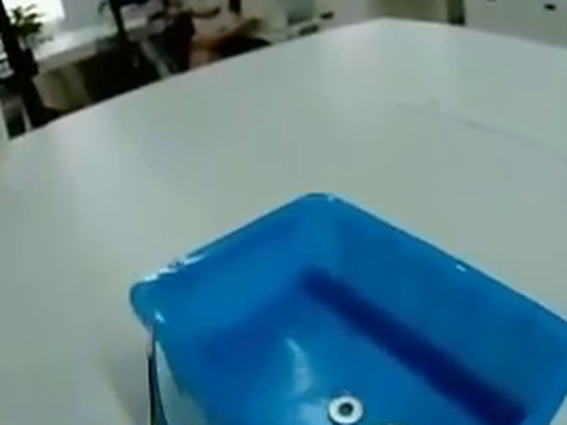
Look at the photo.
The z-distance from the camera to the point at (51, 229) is 347 mm.
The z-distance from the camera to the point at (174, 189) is 386 mm.
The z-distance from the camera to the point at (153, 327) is 177 mm.
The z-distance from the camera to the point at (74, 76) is 2525 mm.
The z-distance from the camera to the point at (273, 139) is 457 mm.
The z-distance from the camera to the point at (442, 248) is 282 mm.
